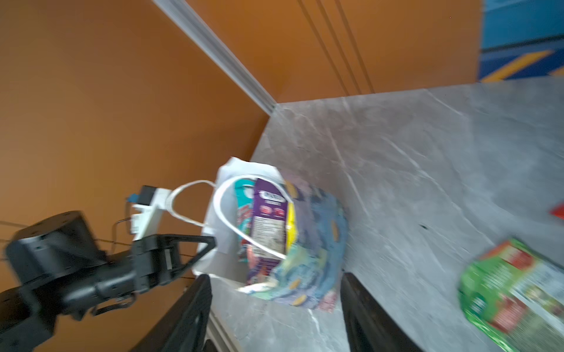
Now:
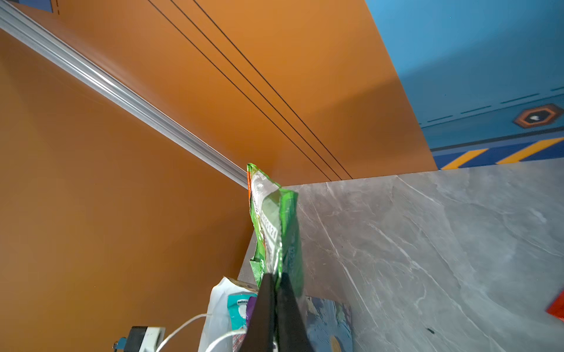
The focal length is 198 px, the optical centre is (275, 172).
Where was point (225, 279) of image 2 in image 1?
[234, 159]
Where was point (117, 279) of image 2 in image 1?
[121, 160]
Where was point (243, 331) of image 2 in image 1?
[249, 206]
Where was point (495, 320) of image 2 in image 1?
[492, 219]
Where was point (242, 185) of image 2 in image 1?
[249, 94]
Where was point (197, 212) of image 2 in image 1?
[201, 112]
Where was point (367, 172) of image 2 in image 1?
[392, 83]
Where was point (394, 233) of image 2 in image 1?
[408, 146]
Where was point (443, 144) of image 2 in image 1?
[500, 41]
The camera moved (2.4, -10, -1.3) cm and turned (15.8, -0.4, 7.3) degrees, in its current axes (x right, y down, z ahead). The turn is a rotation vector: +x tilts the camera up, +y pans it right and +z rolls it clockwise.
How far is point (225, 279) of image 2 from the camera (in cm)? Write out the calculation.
Same point in image 1: (234, 159)
Lens distortion: small, but non-square pixels can throw off triangulation
Estimated depth ≈ 37.3 cm
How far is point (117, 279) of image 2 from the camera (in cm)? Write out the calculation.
Same point in image 1: (121, 160)
Lens distortion: small, but non-square pixels can throw off triangulation
Estimated depth ≈ 53.8 cm
